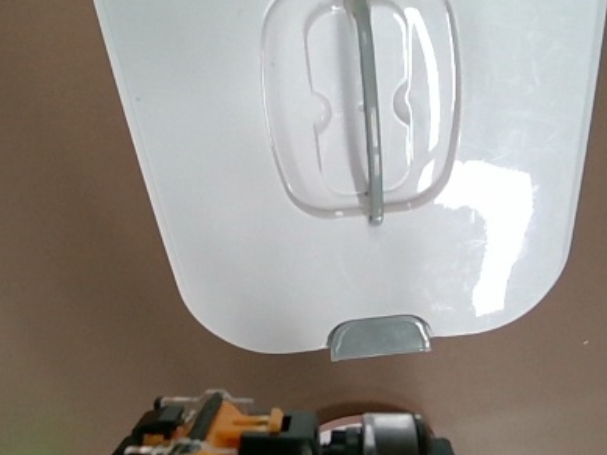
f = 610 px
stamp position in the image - not in this picture
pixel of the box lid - <350, 108>
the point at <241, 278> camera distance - 0.358 metres
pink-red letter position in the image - not found
